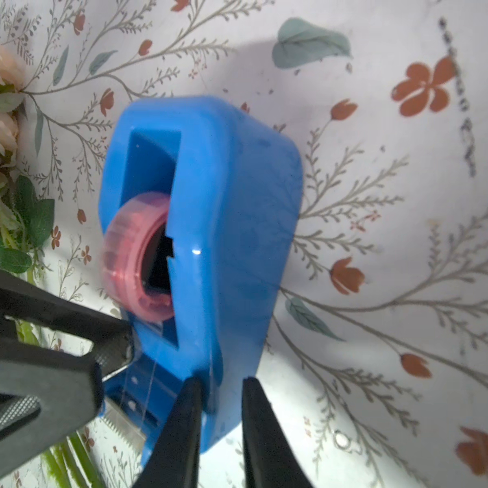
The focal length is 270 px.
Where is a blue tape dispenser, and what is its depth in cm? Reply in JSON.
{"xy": [199, 204], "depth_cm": 7.0}
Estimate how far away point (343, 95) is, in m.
0.098
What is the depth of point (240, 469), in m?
0.119
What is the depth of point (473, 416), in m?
0.077
